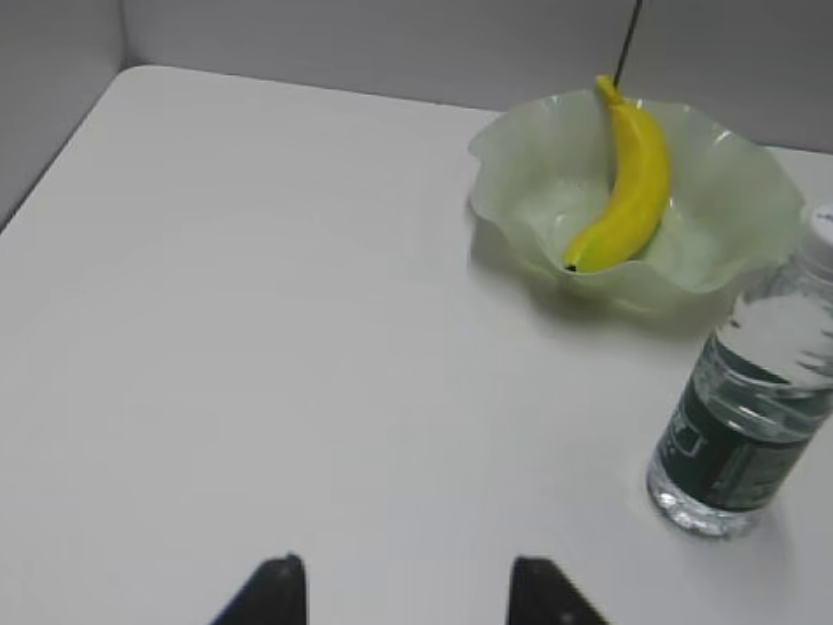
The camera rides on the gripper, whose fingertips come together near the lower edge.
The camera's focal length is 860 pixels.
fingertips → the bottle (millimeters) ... 291
